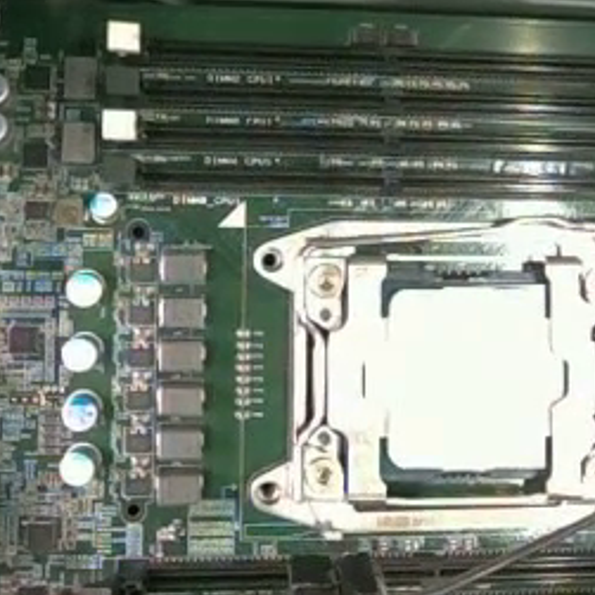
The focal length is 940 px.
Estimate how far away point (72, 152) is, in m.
0.221
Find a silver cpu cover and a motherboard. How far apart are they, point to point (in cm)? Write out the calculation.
Silver cpu cover: at (458, 349), depth ≈ 22.5 cm
Motherboard: at (231, 290), depth ≈ 22.8 cm
Gap across the image ≈ 5.7 cm
Depth gap = 22.8 - 22.5 = 0.3 cm
Straight-line distance = √(gap across the image² + depth gap²) = √(5.7² + 0.3²) = 5.7 cm
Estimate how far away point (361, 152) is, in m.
0.233
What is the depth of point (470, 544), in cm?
22.9
